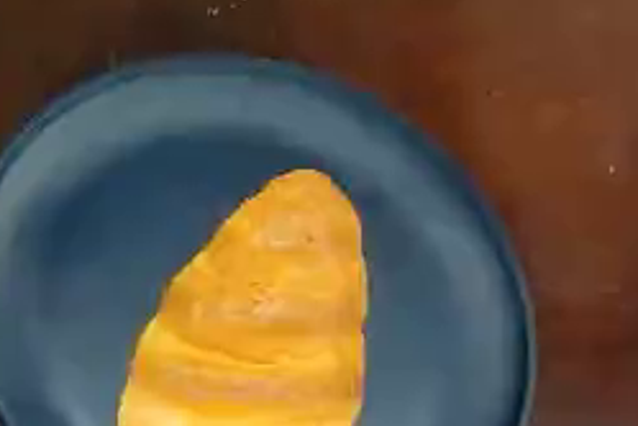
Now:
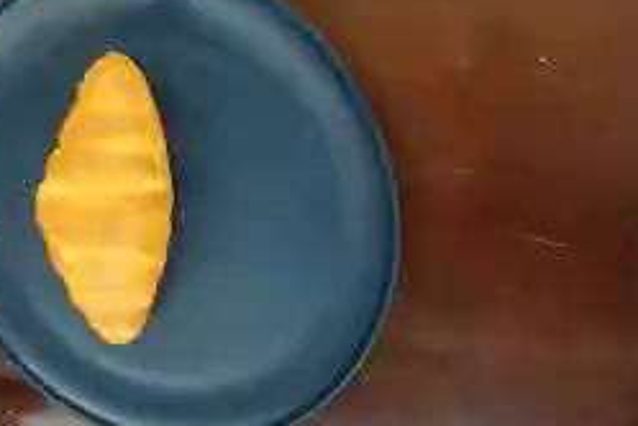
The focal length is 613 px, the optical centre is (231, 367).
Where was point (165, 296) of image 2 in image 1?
out of view
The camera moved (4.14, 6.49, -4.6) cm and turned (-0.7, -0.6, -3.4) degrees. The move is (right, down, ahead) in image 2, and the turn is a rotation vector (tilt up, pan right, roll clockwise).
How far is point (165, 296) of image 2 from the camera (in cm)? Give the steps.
Same point in image 1: out of view, so can't triangulate
Depth ~ 34.0 cm
